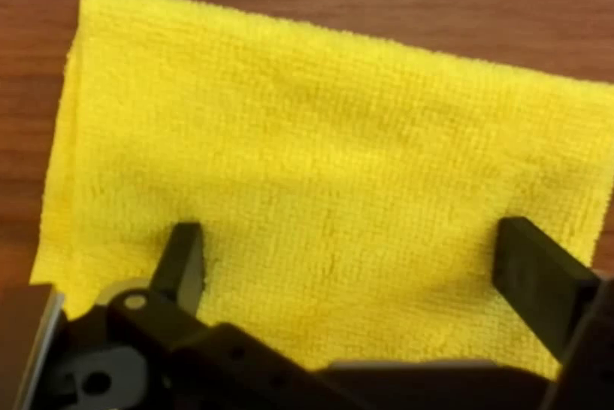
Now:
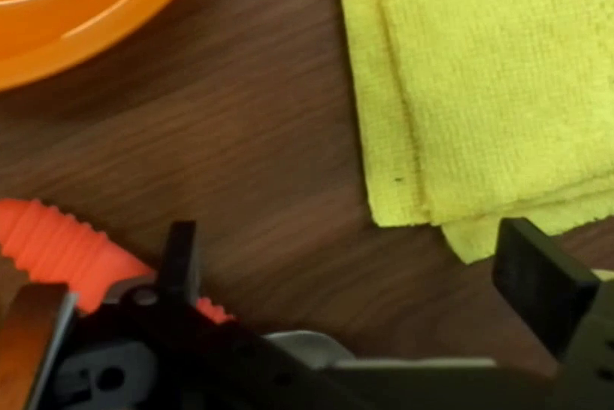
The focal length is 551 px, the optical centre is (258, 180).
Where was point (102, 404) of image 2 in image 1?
on the gripper
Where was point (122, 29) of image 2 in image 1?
out of view
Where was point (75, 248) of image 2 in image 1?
out of view
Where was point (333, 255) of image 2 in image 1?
out of view
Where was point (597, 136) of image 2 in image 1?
out of view
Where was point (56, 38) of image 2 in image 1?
out of view
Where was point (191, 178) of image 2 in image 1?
out of view
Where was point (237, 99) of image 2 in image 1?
out of view
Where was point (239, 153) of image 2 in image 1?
out of view
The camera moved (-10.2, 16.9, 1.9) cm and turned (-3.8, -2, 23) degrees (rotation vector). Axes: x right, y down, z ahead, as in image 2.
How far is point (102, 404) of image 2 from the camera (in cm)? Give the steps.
Match in image 1: it moves with the camera, so can't triangulate
Estimated depth: about 11.4 cm
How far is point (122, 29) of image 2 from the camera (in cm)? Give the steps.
Match in image 1: out of view, so can't triangulate
Estimated depth: about 11.2 cm
